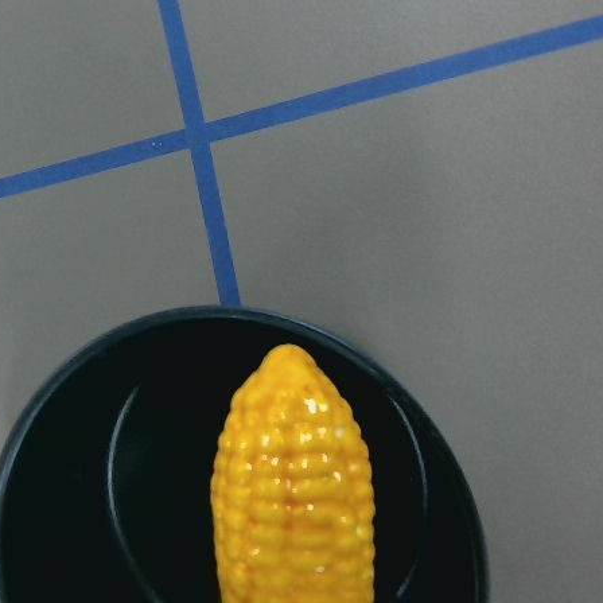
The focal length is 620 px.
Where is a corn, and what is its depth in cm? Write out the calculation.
Location: (294, 509)
Edge pixels: (213, 473), (370, 473)
Apparent size = 370 − 213 = 157 px
Physical size ≈ 4.2 cm
Distance = focal length × physical size / apparent size = 620 × 4.2 / 157 = 16.6 cm
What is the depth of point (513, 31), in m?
0.275
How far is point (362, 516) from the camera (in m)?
0.158
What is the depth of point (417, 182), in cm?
28.2
